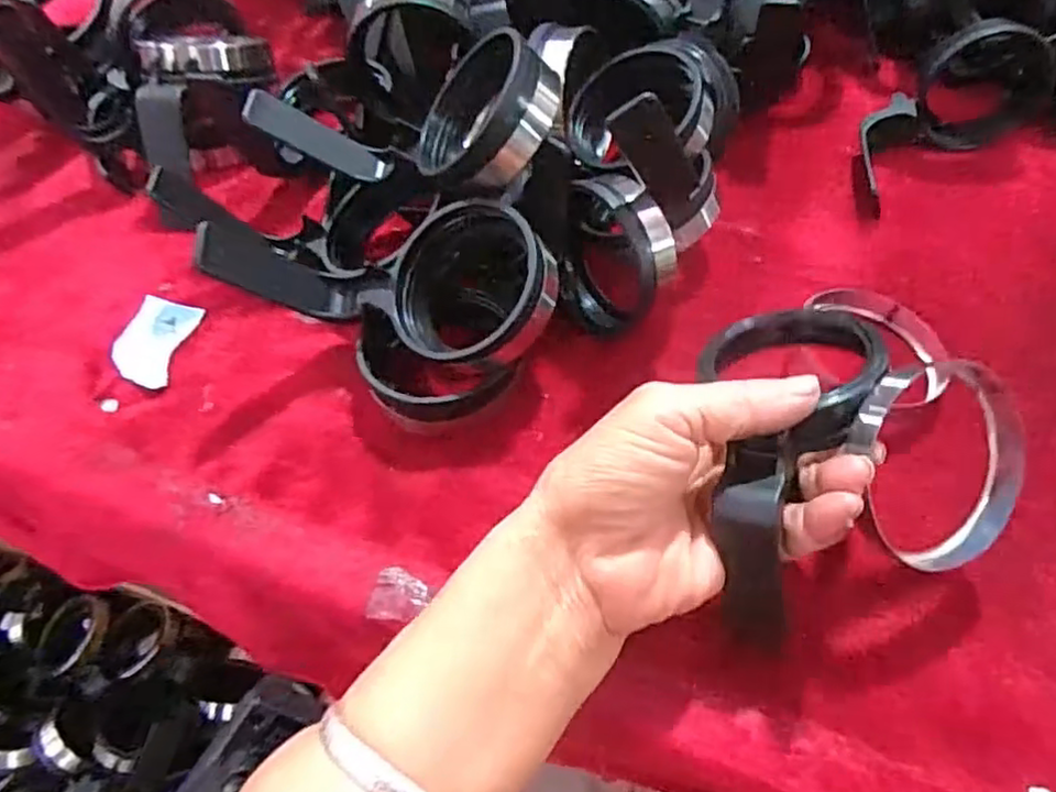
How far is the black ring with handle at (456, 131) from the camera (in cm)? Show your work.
Edge pixels: (247, 123), (535, 51)
Real span ≈ 13.7 cm
Span in pixels = sqrt((535 - 247)^2 + (123 - 51)^2) = 297 px
Focal length ≈ 730 px
Distance = focal length * real span / span in pixels = 730 * 13.7 / 297 = 33.7 cm
